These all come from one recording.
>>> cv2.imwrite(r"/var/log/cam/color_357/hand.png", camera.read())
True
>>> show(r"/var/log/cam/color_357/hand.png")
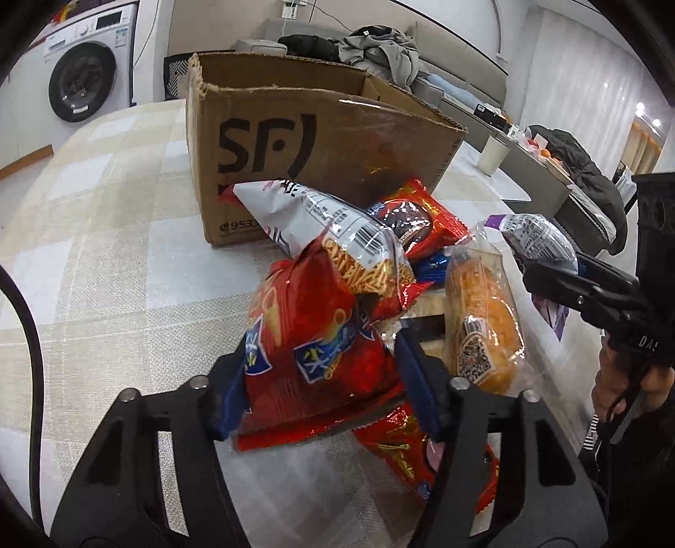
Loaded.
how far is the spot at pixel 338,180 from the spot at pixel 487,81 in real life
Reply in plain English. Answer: approx 408.5 cm
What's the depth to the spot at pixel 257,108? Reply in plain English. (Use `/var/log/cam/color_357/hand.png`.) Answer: I'd say 11.7 cm.
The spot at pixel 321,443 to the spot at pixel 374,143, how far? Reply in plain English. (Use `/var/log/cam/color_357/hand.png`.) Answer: Close to 19.5 cm.
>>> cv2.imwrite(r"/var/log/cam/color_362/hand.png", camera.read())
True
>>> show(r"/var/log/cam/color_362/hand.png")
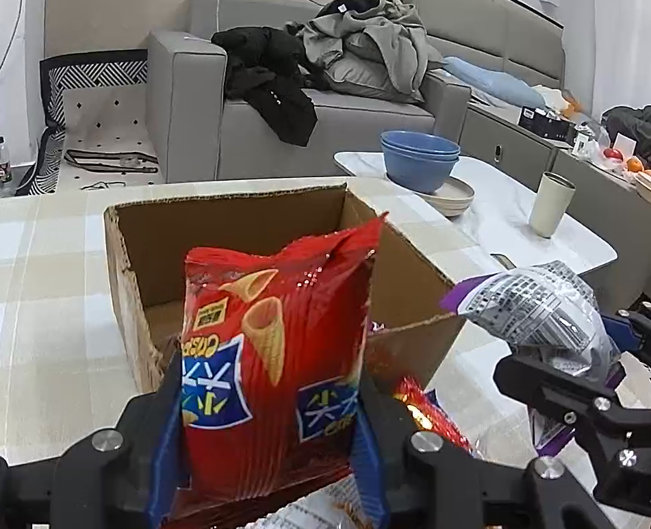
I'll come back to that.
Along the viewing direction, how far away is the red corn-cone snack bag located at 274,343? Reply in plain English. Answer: Somewhere near 8.8 cm.
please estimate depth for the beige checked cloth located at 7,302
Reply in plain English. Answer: 36.2 cm, roughly.
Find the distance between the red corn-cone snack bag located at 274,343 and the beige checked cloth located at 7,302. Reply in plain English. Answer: 43.3 cm
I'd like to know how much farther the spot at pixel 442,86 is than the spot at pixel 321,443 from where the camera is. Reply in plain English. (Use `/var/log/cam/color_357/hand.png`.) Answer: The spot at pixel 442,86 is 185.4 cm farther back.
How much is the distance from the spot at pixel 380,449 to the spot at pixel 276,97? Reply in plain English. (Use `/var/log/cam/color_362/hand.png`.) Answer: 154.1 cm
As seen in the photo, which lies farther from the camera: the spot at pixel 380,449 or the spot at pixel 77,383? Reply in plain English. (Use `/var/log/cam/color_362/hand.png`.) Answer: The spot at pixel 77,383, I'd say.
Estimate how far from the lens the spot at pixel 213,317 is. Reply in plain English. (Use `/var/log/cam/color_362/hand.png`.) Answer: 9.1 cm from the camera.
